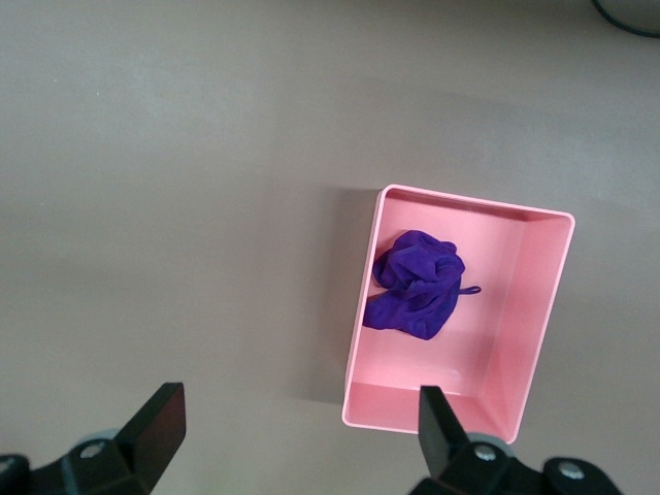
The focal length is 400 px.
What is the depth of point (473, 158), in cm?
56.4
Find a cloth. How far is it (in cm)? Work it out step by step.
Location: (418, 284)
Endpoints: (374, 329), (455, 248)
Apparent size = sqrt((455 - 374)**2 + (329 - 248)**2) = 115 px
Real size ~ 16.6 cm
Distance from the camera = focal length * real size / apparent size = 400 * 16.6 / 115 = 57.7 cm
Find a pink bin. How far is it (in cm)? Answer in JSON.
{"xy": [536, 310], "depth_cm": 52.9}
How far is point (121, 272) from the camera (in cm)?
58.5
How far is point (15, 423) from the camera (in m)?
0.629
